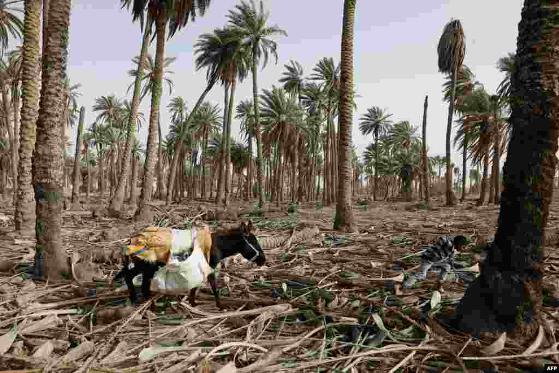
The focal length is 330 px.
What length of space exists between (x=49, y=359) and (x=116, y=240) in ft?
17.6

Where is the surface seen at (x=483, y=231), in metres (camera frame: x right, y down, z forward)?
(5.57, 1.24, 8.91)

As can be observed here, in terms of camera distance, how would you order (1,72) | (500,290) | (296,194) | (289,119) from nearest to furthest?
(500,290) → (1,72) → (289,119) → (296,194)

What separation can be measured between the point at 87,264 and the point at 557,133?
5.90 m

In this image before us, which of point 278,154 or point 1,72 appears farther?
point 278,154

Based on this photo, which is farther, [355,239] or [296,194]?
[296,194]

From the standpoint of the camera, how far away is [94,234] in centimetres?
839

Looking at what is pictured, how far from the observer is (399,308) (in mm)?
3406

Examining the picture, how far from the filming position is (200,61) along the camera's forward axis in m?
24.6

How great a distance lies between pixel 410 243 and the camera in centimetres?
729

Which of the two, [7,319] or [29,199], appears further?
[29,199]

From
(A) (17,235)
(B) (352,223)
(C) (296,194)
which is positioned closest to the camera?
(A) (17,235)

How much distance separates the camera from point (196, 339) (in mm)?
2912

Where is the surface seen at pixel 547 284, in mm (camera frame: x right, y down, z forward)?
(3139, 1152, 3830)

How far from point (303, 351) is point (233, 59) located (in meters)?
23.4

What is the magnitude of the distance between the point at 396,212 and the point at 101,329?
17.5m

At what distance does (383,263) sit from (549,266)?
95.3 inches

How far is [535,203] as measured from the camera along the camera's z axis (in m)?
2.80

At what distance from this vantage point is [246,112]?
38.8 m

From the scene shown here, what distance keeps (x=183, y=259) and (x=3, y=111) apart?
93.3 feet

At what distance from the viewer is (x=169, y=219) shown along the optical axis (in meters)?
10.4

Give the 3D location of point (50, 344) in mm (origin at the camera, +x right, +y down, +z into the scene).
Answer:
(-1914, 1319, 2730)

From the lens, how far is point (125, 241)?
727cm
